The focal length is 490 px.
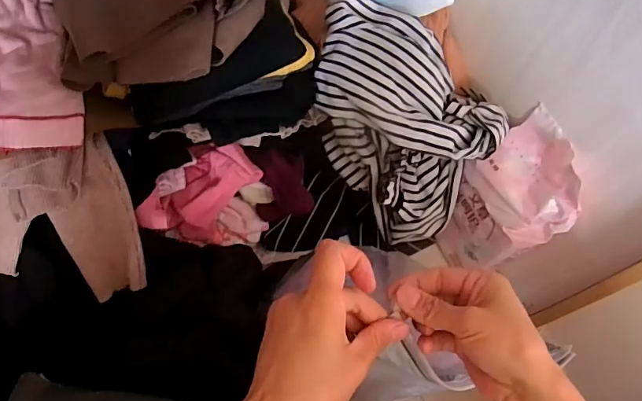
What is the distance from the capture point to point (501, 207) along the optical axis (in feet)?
1.957

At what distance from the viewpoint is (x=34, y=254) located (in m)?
0.465

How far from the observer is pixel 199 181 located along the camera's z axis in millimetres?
570

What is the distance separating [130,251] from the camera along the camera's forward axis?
1.614 feet

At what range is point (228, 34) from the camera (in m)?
0.412

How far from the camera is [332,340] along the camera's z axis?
0.263 meters

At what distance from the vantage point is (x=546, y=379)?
26.1 centimetres

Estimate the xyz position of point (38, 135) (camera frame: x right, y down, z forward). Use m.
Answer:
(-0.257, -0.075, 0.400)

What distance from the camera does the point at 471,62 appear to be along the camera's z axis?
0.664 m

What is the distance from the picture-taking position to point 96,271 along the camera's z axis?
1.616 feet

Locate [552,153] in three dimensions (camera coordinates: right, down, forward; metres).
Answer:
(0.288, -0.073, 0.565)
